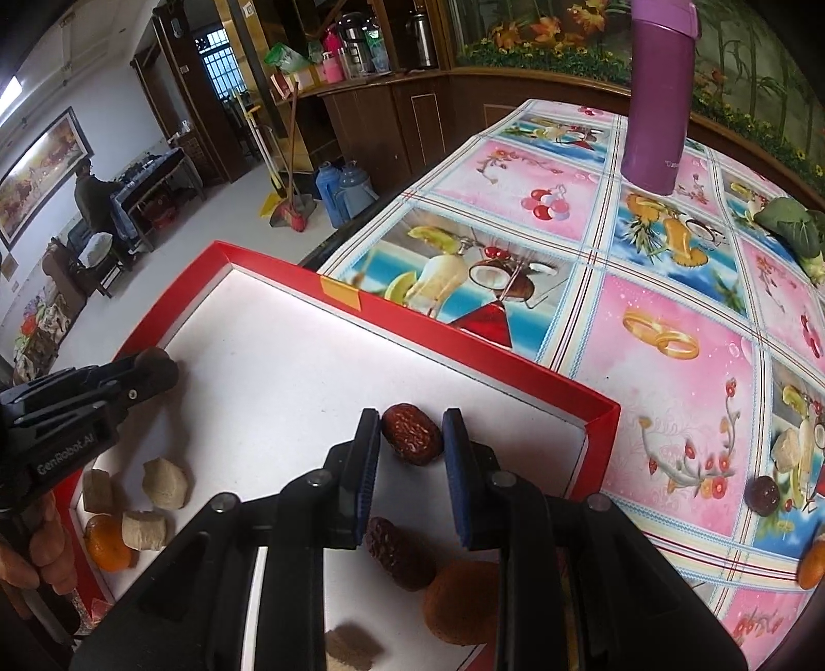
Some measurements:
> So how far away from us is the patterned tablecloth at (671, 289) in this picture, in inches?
6.0 inches
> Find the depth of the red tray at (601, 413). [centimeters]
10.5 centimeters
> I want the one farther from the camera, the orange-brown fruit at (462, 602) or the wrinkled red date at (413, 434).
the wrinkled red date
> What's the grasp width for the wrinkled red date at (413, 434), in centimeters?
1.9 centimeters
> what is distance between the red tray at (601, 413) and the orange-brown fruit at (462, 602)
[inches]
3.3 inches
